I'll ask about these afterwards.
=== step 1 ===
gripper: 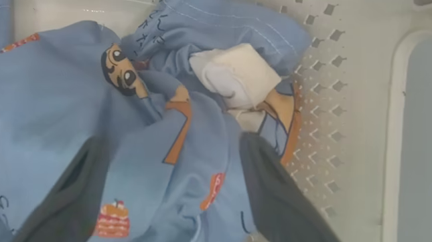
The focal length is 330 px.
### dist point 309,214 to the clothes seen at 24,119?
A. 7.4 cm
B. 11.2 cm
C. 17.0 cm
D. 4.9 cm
B

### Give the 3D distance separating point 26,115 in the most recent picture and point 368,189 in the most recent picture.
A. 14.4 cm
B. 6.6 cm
A

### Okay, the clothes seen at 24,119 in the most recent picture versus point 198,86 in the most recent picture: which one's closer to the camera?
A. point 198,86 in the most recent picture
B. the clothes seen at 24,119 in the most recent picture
B

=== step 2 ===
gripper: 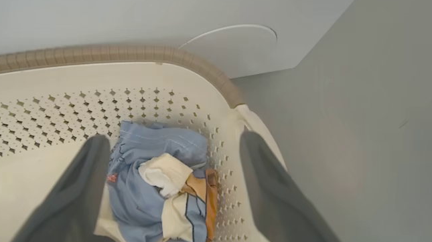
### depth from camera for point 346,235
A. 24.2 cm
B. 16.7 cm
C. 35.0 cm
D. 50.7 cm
C

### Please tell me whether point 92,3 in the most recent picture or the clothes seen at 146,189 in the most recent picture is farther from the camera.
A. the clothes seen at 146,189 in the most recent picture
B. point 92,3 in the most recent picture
A

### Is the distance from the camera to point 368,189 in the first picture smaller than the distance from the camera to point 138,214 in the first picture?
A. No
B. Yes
A

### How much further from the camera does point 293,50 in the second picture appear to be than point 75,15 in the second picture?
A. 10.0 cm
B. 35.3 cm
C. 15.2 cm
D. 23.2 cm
C

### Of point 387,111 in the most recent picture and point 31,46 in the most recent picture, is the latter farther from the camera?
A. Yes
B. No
B

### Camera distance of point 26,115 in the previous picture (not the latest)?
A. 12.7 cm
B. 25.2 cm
A

